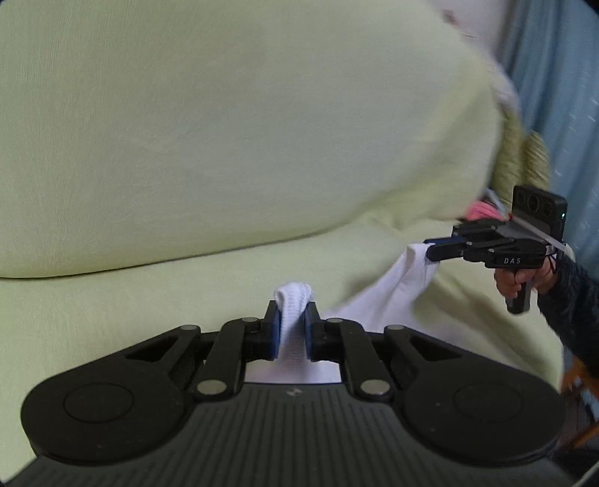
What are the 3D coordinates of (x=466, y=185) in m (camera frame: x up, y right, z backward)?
(0.148, 0.448, -0.628)

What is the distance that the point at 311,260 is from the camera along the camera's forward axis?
0.372 metres

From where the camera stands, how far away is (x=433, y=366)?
6.5 centimetres

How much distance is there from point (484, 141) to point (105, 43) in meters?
0.745

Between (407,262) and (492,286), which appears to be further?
(492,286)

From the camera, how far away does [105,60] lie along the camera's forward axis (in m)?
0.135

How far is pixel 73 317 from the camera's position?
0.621ft

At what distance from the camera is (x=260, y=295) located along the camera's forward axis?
0.293 metres

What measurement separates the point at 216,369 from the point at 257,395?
1.5cm

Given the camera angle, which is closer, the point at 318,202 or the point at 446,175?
the point at 318,202

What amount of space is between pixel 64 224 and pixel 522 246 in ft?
1.494

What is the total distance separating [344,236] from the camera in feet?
1.488

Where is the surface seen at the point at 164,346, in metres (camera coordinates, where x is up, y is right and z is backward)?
(-0.034, -0.043, -0.081)

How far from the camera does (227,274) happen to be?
11.92 inches

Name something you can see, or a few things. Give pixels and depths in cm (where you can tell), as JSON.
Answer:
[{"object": "pale green sofa seat", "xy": [149, 299], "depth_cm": 23.9}, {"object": "back cushion", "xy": [224, 131], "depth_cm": 23.6}, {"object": "white garment", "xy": [378, 299]}]

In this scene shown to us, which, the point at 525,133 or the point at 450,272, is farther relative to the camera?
the point at 525,133

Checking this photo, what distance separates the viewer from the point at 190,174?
246 millimetres

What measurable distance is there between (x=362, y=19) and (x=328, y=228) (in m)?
0.314
